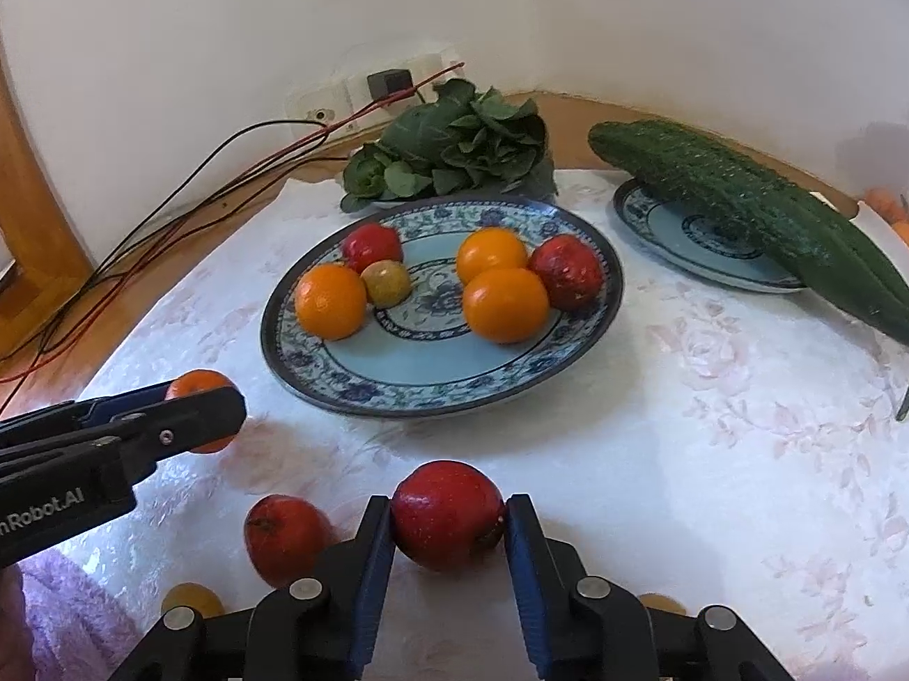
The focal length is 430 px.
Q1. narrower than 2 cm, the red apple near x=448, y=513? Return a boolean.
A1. False

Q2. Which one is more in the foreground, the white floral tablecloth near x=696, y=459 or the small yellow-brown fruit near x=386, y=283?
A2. The white floral tablecloth

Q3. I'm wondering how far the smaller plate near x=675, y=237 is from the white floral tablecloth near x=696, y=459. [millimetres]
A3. About 153 mm

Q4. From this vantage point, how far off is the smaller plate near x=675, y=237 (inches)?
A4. About 8.6 in

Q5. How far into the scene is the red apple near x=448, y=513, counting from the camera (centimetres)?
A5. About 10.6 cm

